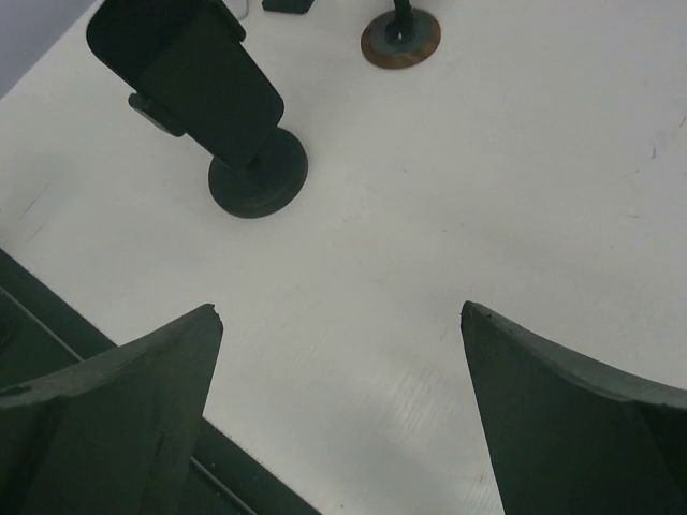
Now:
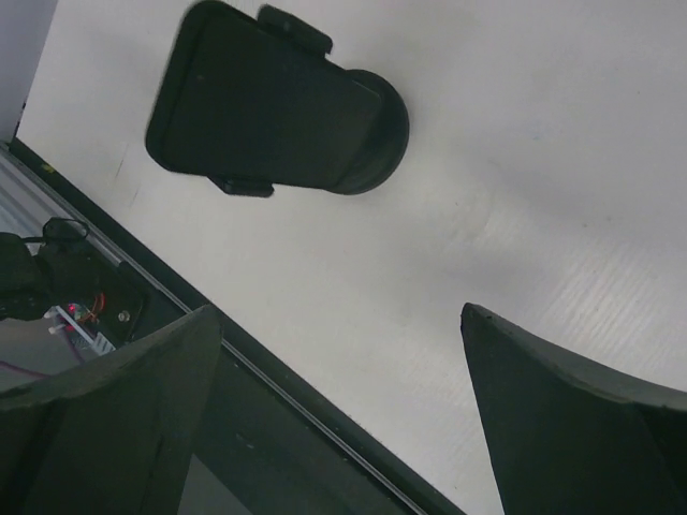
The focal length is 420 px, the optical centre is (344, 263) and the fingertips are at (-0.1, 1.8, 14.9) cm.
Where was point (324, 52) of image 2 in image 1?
[239, 38]
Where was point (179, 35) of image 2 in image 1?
out of view
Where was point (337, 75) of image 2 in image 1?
[247, 60]
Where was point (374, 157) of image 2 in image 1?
[277, 178]
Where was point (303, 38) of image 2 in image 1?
[224, 10]
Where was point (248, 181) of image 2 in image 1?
[165, 111]
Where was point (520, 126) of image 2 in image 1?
[391, 162]
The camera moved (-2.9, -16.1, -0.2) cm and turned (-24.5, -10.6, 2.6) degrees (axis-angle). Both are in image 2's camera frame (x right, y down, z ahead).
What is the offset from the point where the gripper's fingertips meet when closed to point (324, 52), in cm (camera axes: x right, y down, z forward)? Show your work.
Match in image 1: (239, 38)
Lens distortion: small
Corrected for the turn = (239, 38) rotated by (24.5, 10.6, -2.6) degrees = (274, -262)
Shift in y = -262 - 52 = -314 px
Pixels from centre = -262 - 263 = -525 px
Depth = (focal length × move down - pixels from centre × move ahead) / shift = (420 × (-16.1) - (-525) × (-0.2)) / (-314) = (-6762 - 105) / (-314) = -6867 / (-314) = 21.9 cm
Right of the camera ≈ -1.1 cm
Down from the camera ≈ -11.2 cm
From the fingertips = (right, down, depth) - fingertips = (-1.1, -11.2, 21.9) - (-0.1, 1.8, 14.9) = (-1.0, -13.0, 7.0) cm
Would closing now pinch that exact spot? no
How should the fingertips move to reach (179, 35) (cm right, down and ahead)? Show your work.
Match in image 1: out of view, so can't triangulate
Depth by eye ≈ 17.0 cm
Right of the camera = (x - centre x) × depth / focal length = (179 - 344) × 17.0 / 420 = -6.7 cm
Down from the camera = (y - centre y) × depth / focal length = (35 - 263) × 17.0 / 420 = -9.2 cm
From the fingertips = (right, down, depth) - fingertips = (-6.7, -9.2, 17.0) - (-0.1, 1.8, 14.9) = (-6.6, -11.0, 2.1) cm
Would closing now pinch that exact spot? no
